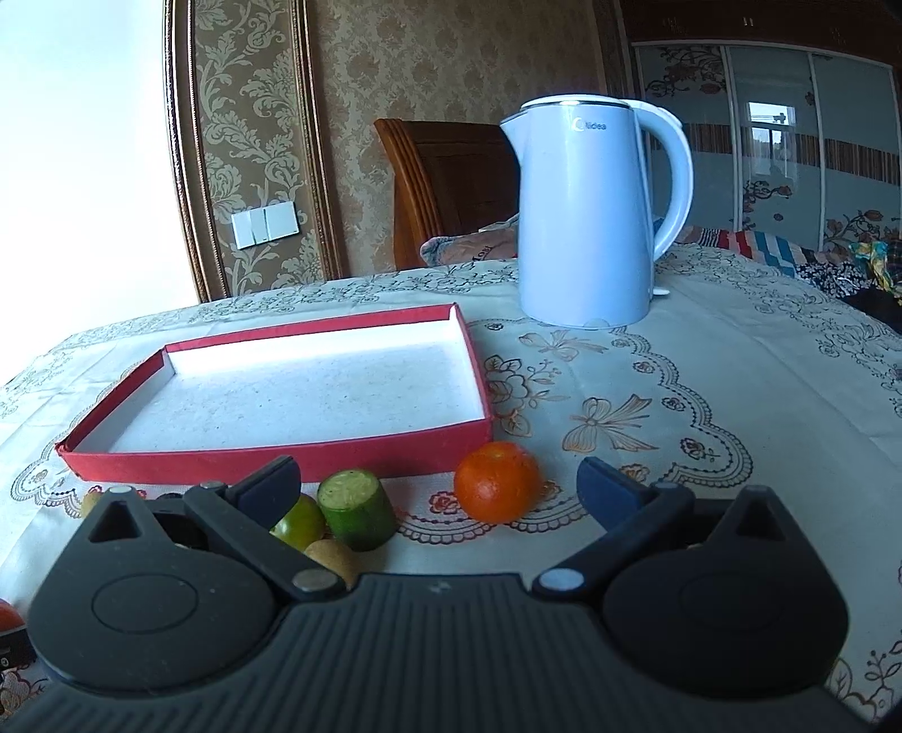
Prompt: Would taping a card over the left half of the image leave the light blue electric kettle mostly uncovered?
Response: yes

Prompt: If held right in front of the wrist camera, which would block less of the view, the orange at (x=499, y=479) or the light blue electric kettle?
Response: the orange

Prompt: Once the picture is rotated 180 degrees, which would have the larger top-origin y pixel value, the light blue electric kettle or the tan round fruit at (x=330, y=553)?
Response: the light blue electric kettle

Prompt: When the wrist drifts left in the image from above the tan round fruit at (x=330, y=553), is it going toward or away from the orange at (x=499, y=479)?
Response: away from

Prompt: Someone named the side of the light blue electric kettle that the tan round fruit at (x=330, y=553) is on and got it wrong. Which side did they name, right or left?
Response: right

